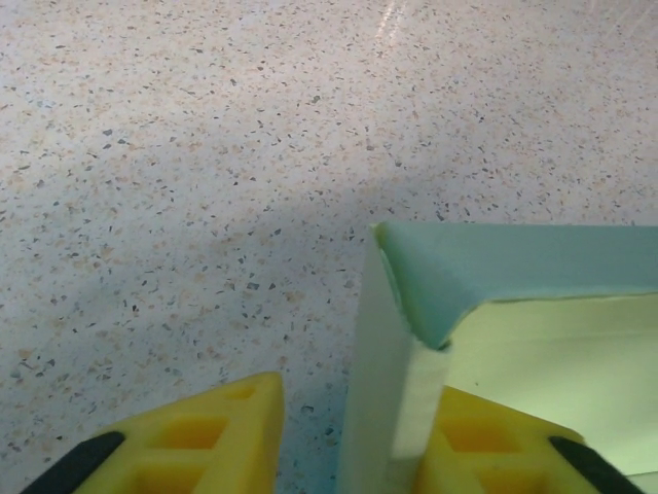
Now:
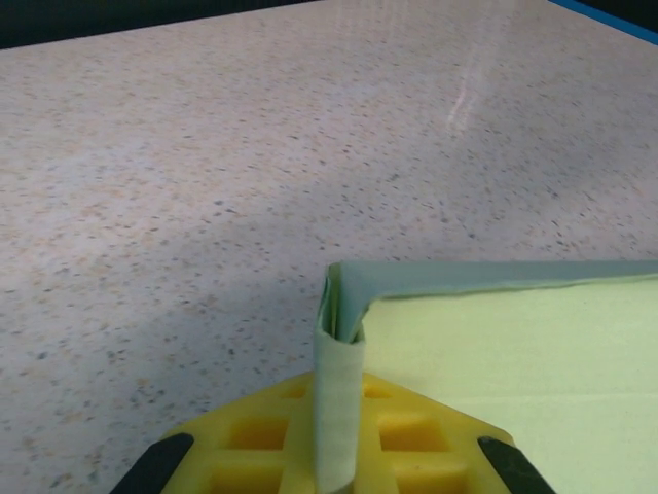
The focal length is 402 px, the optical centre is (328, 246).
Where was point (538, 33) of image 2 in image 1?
out of view
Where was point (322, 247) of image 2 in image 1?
[236, 182]
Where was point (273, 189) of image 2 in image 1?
[176, 115]
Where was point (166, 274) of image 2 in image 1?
[46, 222]
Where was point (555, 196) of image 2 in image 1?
[482, 120]
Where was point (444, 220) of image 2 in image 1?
[370, 148]
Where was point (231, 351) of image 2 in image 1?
[135, 307]
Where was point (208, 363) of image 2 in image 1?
[108, 324]
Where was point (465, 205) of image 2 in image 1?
[391, 131]
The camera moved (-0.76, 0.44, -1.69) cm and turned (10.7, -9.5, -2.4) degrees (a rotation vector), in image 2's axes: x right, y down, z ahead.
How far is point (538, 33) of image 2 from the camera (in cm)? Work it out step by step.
Same point in image 1: out of view, so can't triangulate
Estimated depth: about 42.9 cm
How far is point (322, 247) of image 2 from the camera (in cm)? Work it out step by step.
Same point in image 1: (236, 182)
Lens distortion: small
Without the rotation = (236, 182) rotated by (-10.7, 9.5, 2.4) degrees = (306, 256)
Shift in x = 306 - 322 = -16 px
Pixels from centre = 306 - 328 = -22 px
Depth = (focal length * move right - pixels from centre * move ahead) / shift = (402 * (-0.76) - (-22) * (-1.69)) / (-16) = (-305.52 - 37.18) / (-16) = -342.7 / (-16) = 21.4 cm
